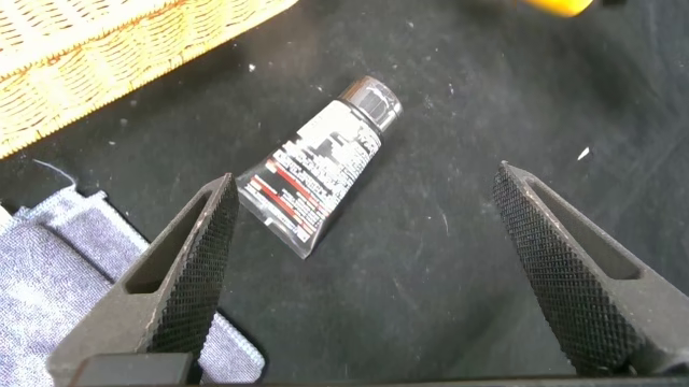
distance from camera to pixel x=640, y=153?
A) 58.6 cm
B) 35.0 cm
B) 35.0 cm
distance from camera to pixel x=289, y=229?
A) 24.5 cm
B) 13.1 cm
A) 24.5 cm
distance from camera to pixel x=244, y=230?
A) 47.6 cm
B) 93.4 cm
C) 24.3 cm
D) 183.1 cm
C) 24.3 cm
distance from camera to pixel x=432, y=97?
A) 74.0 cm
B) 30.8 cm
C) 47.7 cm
B) 30.8 cm
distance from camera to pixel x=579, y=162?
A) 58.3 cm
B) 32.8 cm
B) 32.8 cm
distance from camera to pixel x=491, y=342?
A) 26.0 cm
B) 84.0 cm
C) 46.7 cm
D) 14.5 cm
A) 26.0 cm
